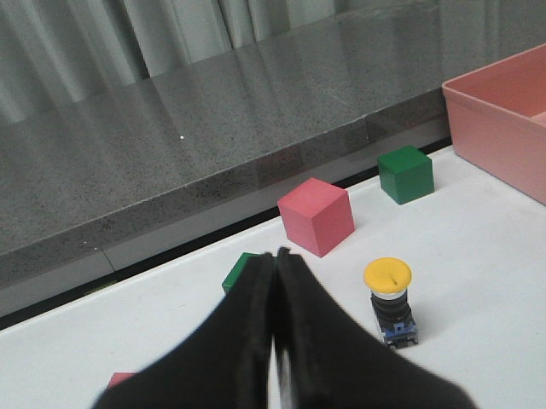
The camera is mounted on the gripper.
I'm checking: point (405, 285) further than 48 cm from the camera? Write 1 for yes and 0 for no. 0
